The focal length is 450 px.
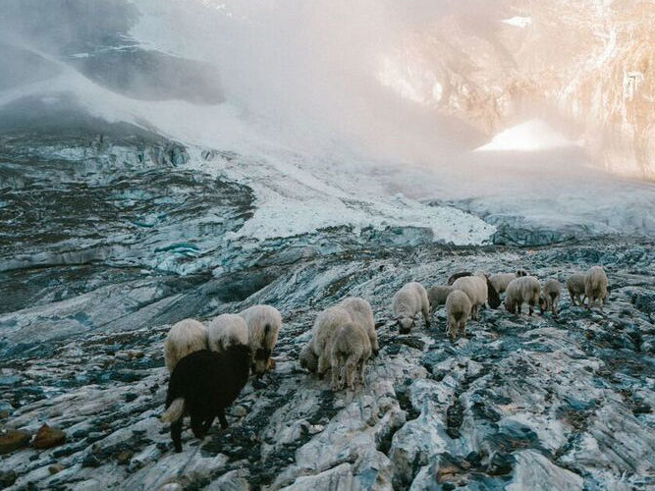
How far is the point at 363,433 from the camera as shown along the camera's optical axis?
6.74 m

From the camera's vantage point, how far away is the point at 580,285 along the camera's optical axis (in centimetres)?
1419

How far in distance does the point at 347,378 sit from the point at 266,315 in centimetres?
241

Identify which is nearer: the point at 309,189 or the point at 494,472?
the point at 494,472

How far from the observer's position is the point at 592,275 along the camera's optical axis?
13784 mm

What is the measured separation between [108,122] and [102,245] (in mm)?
44019

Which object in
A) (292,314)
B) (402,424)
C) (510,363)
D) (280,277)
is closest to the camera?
(402,424)

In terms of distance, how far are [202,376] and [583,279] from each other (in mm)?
12683

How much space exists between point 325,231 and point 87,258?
22.4 m

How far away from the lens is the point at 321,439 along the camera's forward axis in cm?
665

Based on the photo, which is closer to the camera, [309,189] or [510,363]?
[510,363]

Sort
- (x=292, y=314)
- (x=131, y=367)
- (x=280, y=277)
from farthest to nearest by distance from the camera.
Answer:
(x=280, y=277) > (x=292, y=314) > (x=131, y=367)

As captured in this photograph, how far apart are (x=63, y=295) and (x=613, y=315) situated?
118 ft

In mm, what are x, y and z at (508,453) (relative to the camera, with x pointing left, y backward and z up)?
(-2469, -5878, -2826)

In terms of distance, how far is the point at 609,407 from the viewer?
726cm

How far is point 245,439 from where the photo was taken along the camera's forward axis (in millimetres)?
6906

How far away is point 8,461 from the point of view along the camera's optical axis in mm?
6906

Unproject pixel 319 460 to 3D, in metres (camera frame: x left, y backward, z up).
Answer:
(0.08, -6.19, -2.93)

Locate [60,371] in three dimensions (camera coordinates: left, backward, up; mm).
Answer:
(6890, -12572, -3299)

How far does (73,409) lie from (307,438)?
16.5ft

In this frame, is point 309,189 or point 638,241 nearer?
point 638,241

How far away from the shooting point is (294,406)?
7.94 metres

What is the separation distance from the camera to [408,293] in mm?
12817
